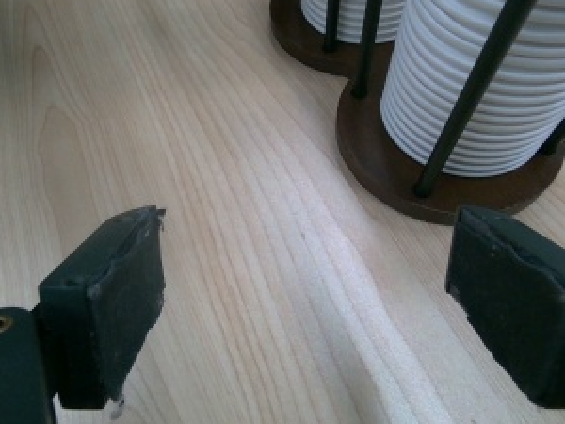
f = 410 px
Please tell me the depth of pixel (285, 104) as seen from the camera. No need to be exact. Tell me briefly. About 23 centimetres.
What's the distance to pixel (302, 287) from the camera position? No need to be exact. Answer in a sentence. It's roughly 18 centimetres from the lens.
Please determine how far apart pixel (242, 304) and pixel (170, 304) are. No need to be exact. Tell me briefly. ~3 centimetres
Checking: how far is pixel (507, 66) from my camera right now? No need to be exact. Answer in a sentence. It's 13 centimetres away.
Estimate how far from the lens pixel (189, 253) is. No need to be exact. Tell me briefly. 18 centimetres or so.
What is the distance between pixel (507, 66) and pixel (302, 287), measured point to point? No need to be exact. Tell me briefly. Around 11 centimetres, point to point.
